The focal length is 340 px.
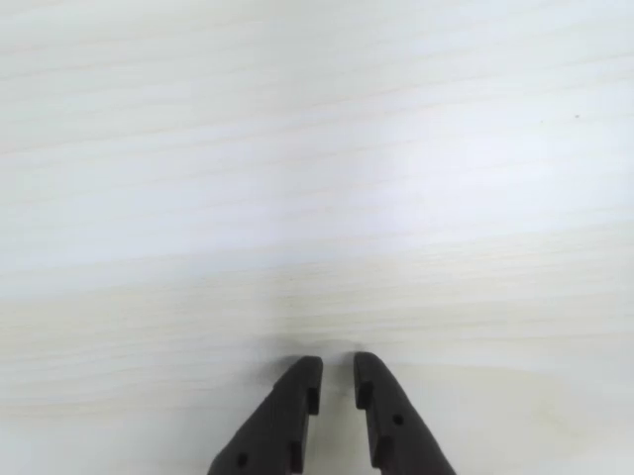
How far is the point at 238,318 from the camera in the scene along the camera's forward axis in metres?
0.128

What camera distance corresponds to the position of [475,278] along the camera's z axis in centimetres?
12.2

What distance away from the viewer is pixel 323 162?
0.126m

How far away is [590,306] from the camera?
0.118 m

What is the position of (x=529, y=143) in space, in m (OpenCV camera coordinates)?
(0.084, -0.041, 0.120)

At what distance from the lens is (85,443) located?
0.435ft

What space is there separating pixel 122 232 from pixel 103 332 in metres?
0.039

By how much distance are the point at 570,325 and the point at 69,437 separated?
0.618 feet

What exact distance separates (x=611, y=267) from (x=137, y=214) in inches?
6.71

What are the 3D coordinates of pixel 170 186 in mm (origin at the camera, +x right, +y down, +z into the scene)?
(-45, -28, 130)

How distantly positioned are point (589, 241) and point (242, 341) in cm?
12.7

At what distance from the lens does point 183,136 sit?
0.129 m

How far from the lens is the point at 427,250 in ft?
0.404

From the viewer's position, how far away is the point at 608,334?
0.117m

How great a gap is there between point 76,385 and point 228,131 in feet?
0.370

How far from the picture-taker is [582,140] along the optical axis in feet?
0.388

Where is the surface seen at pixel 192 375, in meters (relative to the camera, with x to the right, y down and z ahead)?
(-0.036, 0.044, 0.129)

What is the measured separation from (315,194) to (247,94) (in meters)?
0.045
